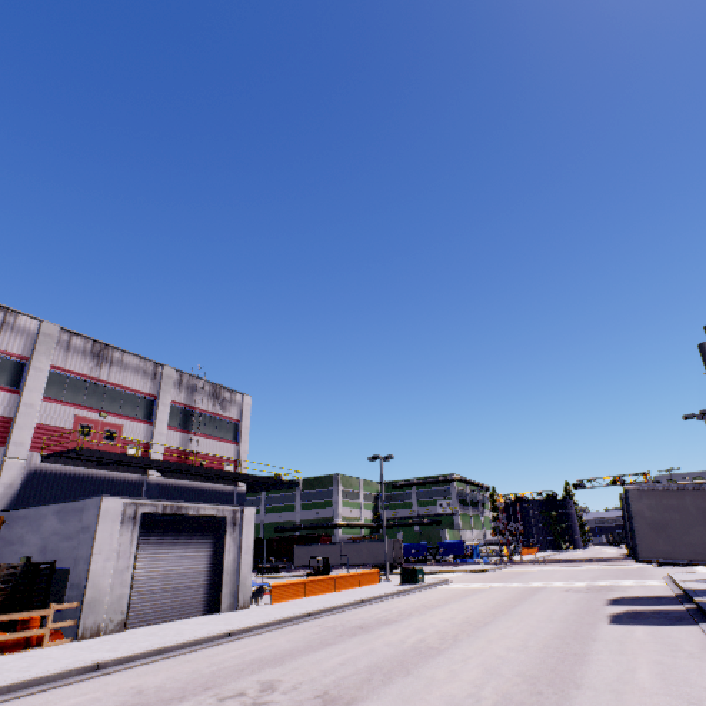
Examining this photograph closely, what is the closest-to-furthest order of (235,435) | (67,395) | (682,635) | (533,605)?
(682,635), (533,605), (67,395), (235,435)

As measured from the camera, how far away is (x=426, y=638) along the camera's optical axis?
14825 millimetres

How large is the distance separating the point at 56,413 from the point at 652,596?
3186 centimetres

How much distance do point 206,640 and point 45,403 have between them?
1648 cm

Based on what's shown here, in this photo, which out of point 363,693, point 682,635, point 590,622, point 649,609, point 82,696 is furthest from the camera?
point 649,609

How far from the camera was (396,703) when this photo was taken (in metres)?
8.77

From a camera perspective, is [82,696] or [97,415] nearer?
[82,696]

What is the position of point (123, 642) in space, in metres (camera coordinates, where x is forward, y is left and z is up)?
(15.90, 7.68, -9.78)

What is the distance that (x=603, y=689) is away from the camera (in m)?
8.74

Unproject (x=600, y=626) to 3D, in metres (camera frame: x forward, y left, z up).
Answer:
(14.87, -8.26, -9.11)

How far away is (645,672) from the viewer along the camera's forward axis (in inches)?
379

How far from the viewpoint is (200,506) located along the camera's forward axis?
22.8m

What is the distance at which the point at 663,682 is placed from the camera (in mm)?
8913

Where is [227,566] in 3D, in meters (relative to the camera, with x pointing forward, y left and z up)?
(23.39, 6.21, -10.76)

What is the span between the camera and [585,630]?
47.1 ft

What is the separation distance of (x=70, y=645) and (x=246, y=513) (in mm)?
9846

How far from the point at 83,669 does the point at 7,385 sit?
55.8ft

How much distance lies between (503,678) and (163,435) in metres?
26.6

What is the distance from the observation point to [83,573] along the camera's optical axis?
17.5 metres

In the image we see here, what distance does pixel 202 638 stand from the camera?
52.0 ft

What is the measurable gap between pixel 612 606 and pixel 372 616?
10252mm

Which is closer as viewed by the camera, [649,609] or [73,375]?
[649,609]

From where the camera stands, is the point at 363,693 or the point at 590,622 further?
the point at 590,622
